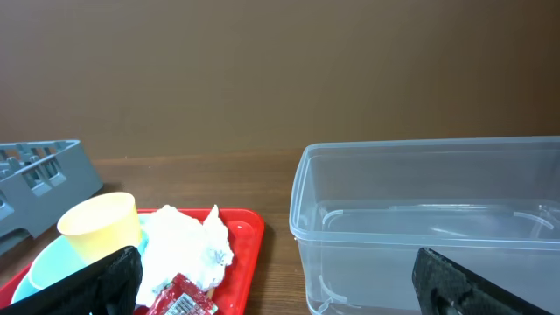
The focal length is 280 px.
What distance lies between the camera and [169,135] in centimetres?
66.1

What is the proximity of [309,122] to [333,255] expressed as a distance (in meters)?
0.393

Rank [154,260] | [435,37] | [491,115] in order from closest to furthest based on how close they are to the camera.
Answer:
[154,260], [435,37], [491,115]

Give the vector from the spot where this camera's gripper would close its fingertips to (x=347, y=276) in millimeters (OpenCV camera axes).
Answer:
(64, 75, 163)

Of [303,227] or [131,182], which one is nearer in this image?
[303,227]

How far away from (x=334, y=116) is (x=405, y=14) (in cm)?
21.7

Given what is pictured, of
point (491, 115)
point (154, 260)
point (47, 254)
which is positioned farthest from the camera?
point (491, 115)

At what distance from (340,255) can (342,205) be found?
0.591ft

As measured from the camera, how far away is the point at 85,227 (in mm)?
303

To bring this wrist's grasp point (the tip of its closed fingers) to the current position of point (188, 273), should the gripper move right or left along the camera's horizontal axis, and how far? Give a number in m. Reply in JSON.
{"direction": "left", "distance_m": 0.093}

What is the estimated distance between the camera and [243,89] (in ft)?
1.924

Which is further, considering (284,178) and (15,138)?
(15,138)

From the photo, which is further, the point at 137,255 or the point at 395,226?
the point at 395,226

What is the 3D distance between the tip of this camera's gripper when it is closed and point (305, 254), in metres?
0.160

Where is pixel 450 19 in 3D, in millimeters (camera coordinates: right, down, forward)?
(294, -233, 478)

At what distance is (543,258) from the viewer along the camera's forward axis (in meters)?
0.200

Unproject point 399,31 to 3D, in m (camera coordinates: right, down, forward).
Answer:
(0.215, -0.221, 0.497)

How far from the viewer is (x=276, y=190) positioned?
1.604ft

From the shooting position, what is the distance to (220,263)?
12.85 inches

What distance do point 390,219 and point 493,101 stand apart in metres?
0.347

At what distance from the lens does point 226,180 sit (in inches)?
21.33

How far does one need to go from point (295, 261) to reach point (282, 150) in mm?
328

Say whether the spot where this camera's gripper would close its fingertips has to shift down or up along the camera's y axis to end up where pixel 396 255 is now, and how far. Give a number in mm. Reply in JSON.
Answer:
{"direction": "down", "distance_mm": 44}

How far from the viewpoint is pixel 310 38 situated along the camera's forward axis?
1.713 feet

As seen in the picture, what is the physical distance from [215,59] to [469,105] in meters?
0.500

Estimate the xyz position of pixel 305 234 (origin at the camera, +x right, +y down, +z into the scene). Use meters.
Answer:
(0.023, 0.064, 0.232)

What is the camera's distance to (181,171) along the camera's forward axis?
596 millimetres
